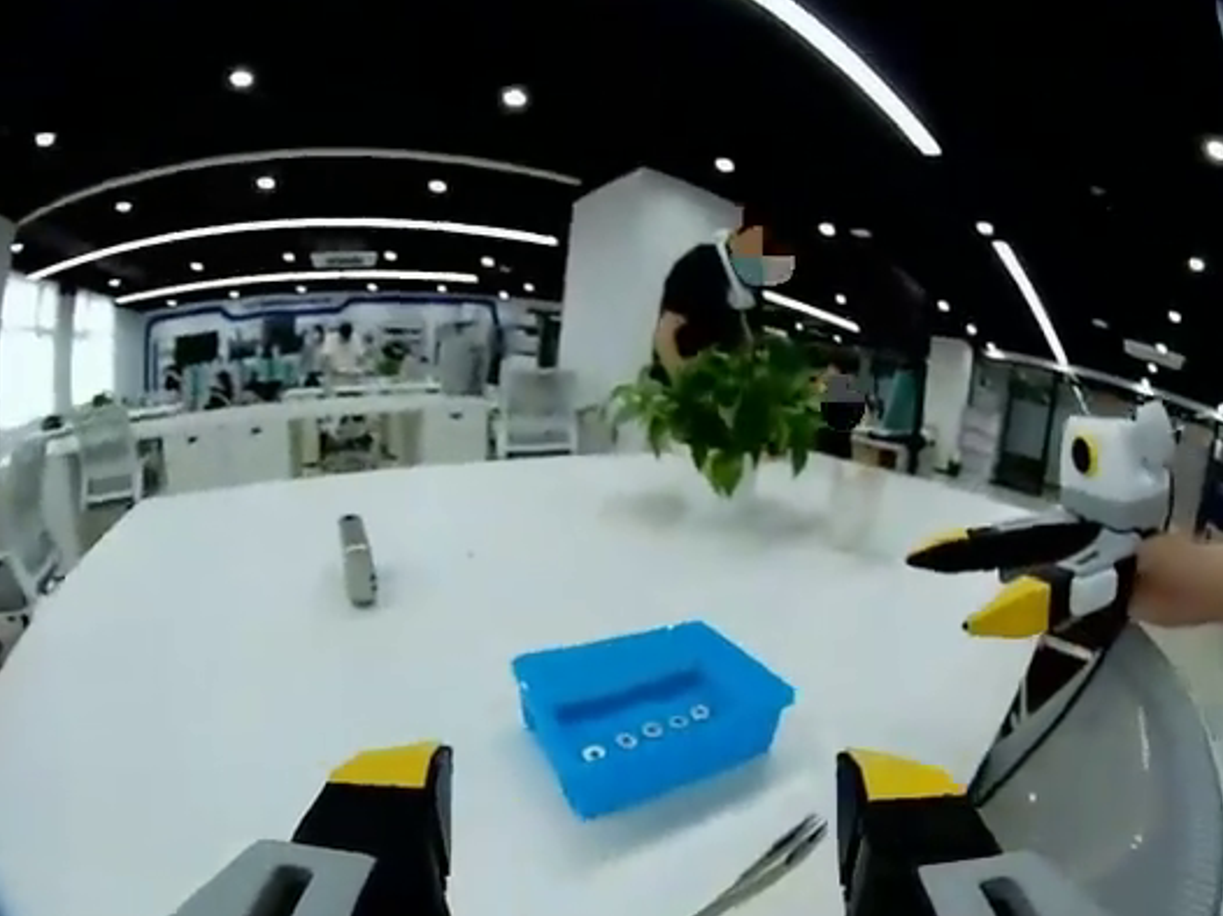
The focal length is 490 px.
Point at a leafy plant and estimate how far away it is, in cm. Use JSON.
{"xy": [740, 408], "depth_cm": 74.8}
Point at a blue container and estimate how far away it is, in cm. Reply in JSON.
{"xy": [635, 717], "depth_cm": 34.9}
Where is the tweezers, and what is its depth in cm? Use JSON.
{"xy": [805, 833], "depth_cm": 24.8}
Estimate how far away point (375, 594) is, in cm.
46.2
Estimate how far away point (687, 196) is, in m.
3.11
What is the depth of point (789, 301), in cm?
457.5
